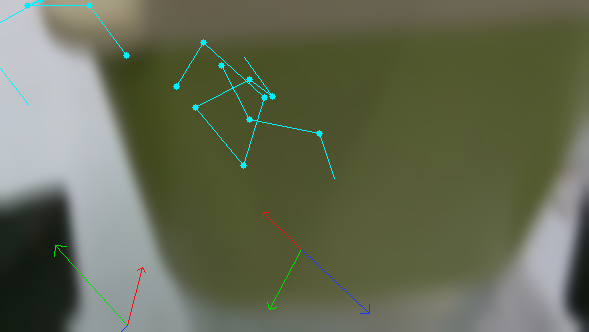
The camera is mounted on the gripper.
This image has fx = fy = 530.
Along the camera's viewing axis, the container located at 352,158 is 5.8 cm out.
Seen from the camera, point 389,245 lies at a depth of 7.0 cm.
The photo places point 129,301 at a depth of 16.0 cm.
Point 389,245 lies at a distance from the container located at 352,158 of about 1.8 cm.
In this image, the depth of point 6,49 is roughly 25.1 cm.
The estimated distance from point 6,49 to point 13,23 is 2.3 cm.
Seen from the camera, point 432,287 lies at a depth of 7.8 cm.
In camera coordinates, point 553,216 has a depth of 18.0 cm.
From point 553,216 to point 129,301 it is 14.1 cm.
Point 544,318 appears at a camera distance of 15.5 cm.
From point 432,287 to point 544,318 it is 9.6 cm.
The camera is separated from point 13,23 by 26.6 cm.
